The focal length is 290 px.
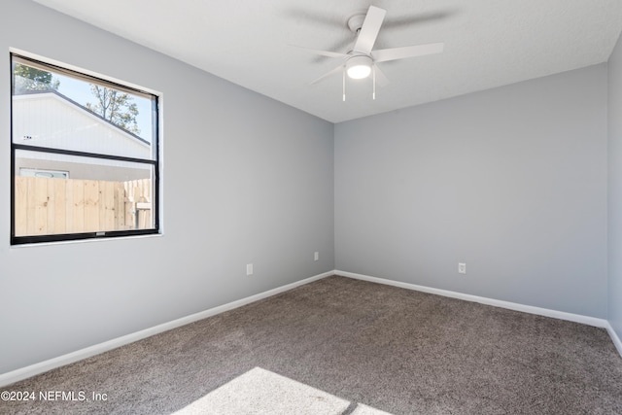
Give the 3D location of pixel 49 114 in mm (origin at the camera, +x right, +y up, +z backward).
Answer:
(-1909, 680, -2133)

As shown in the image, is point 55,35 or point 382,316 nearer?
point 55,35

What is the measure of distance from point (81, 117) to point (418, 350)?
326 cm

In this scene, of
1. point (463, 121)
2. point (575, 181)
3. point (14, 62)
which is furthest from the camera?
point (463, 121)

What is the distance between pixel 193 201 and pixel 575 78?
403 cm

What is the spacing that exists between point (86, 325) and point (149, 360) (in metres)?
0.56

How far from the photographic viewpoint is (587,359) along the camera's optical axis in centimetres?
223

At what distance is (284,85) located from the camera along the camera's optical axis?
337 centimetres

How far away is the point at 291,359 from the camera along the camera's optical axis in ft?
7.37

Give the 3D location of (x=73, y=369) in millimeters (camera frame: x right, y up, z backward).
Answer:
(-1684, -1150, -2074)

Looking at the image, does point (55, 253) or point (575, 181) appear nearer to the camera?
point (55, 253)

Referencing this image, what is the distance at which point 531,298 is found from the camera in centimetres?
319

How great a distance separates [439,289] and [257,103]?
3326 mm

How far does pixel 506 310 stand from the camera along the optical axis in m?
3.25

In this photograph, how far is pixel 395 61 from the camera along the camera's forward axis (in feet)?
9.12

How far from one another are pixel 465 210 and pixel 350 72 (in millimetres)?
2326

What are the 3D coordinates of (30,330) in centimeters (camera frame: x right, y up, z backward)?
(-192, -85, -200)

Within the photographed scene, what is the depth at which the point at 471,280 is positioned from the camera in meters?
3.58

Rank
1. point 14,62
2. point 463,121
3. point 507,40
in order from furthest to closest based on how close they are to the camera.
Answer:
point 463,121, point 507,40, point 14,62

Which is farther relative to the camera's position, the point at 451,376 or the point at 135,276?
the point at 135,276

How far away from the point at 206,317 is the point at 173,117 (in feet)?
6.64

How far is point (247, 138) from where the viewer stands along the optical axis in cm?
348

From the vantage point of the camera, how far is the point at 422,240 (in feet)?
13.0
